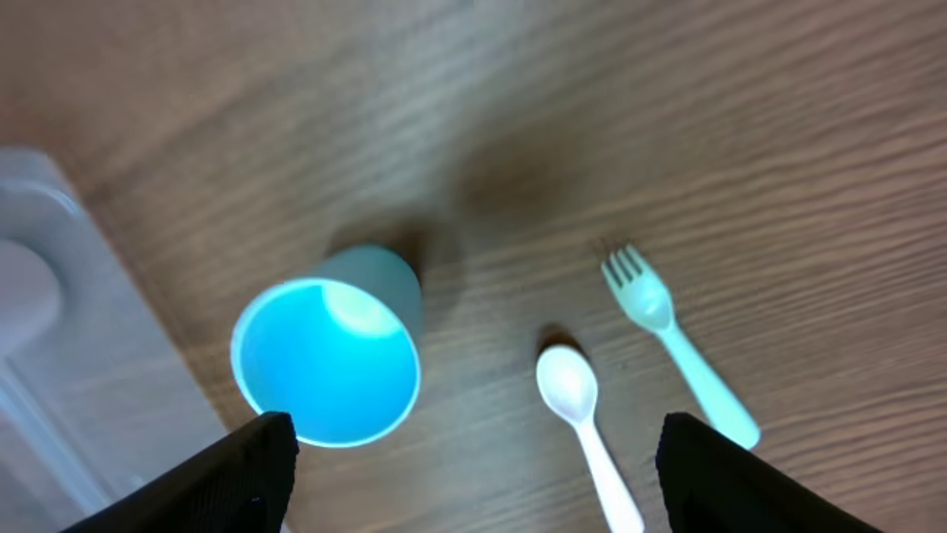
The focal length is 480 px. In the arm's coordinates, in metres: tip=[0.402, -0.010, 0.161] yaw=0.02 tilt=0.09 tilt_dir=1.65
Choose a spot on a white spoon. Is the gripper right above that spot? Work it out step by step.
White spoon: at (567, 382)
Where the gripper would land: (473, 223)
Error right in the picture ≈ 0.053 m
Error up in the picture ≈ -0.088 m
Picture right, in the arm's axes = (cos(yaw), sin(yaw)) = (cos(0.02), sin(0.02)) = (1.000, 0.020)
Picture up, in the arm's axes = (-sin(yaw), cos(yaw)) = (-0.020, 1.000)
Move = error right · picture right + error up · picture up = 0.053 · (1.000, 0.020) + (-0.088) · (-0.020, 1.000) = (0.055, -0.087) m
New position = tip + move = (0.402, -0.010) + (0.055, -0.087) = (0.457, -0.097) m
Length of the move = √(0.055² + (-0.087)²) = 0.103 m
Lined up (within 0.02 m)? 0.103 ≥ 0.02, so no
